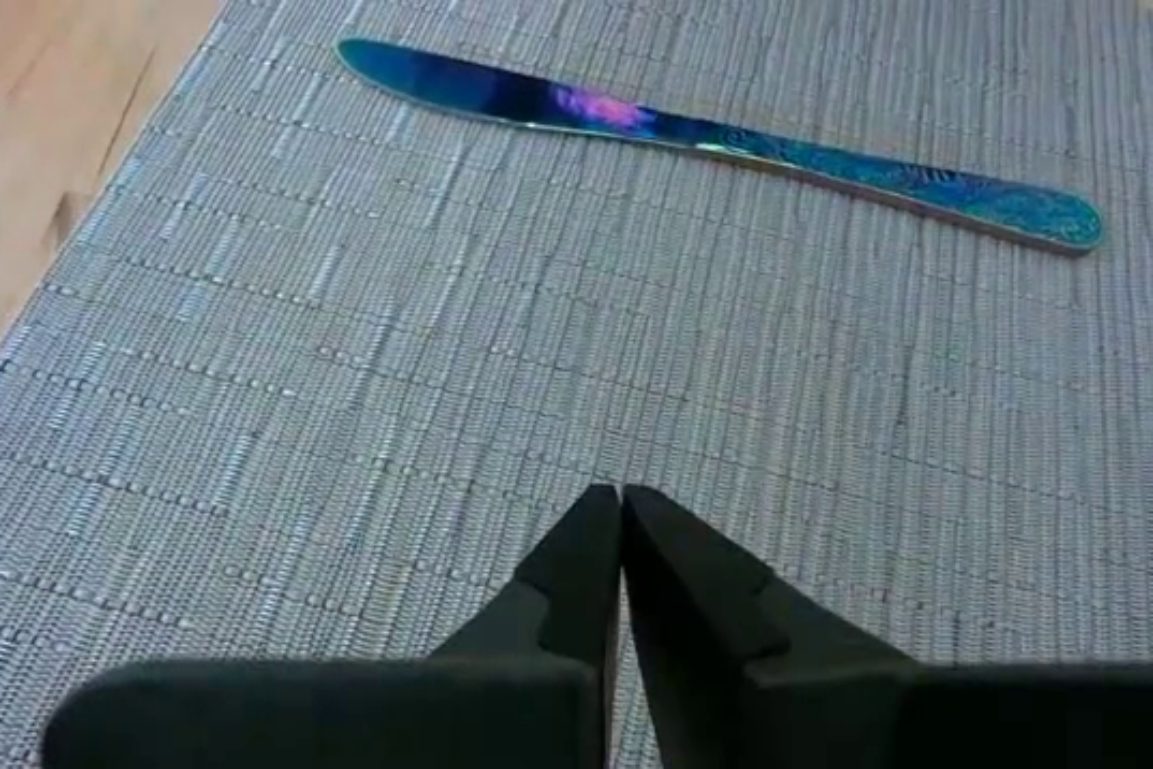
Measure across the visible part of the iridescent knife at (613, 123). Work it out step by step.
Real size ~ 23.7 cm
Edges: (346, 65), (1101, 231)
Apparent size = sqrt((1101 - 346)**2 + (231 - 65)**2) = 773 px
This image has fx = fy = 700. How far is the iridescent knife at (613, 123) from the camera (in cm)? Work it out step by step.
Depth = focal length * real size / apparent size = 700 * 23.7 / 773 = 21.5 cm
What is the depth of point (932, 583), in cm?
16.4
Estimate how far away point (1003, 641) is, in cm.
16.0
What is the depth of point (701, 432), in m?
0.176
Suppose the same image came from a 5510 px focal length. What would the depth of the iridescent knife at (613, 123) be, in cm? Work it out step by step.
Depth = focal length * real size / apparent size = 5510 * 23.7 / 773 = 168.9 cm
